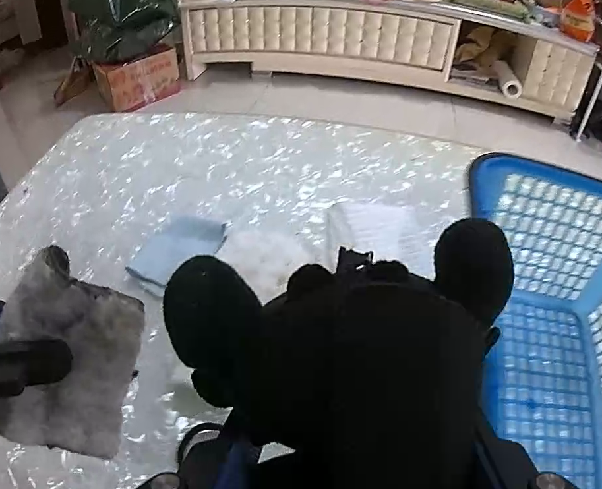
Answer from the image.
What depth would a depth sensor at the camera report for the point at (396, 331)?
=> 3.0 inches.
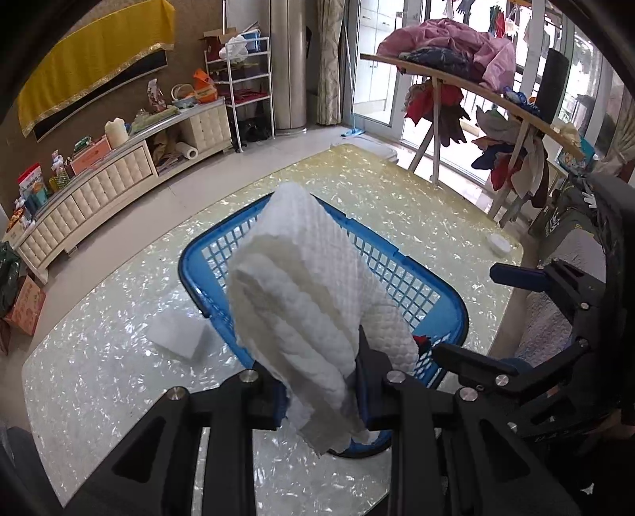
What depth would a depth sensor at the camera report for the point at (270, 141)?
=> 63.2 inches.
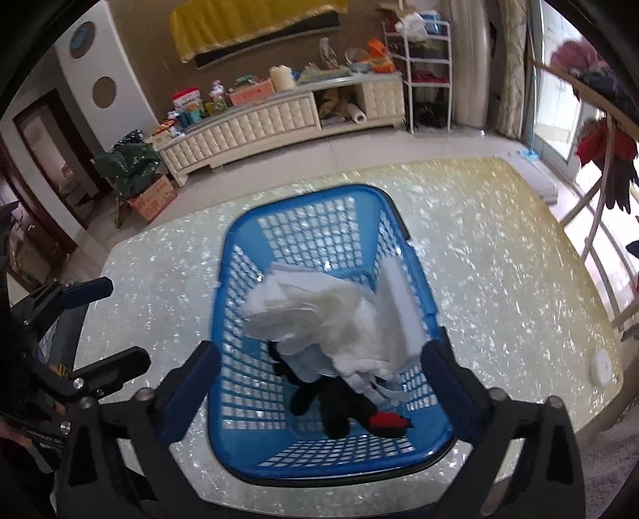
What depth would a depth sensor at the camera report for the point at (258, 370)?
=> 8.4 inches.
